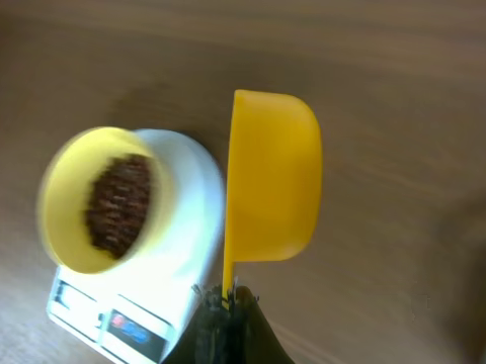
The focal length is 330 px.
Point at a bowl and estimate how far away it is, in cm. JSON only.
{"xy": [81, 160], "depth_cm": 29.6}
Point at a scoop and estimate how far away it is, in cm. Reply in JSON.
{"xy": [274, 140], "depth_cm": 10.8}
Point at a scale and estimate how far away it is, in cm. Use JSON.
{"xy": [125, 308], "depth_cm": 30.4}
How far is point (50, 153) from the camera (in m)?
0.413
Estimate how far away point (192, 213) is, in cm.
28.1
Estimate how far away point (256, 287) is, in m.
0.287
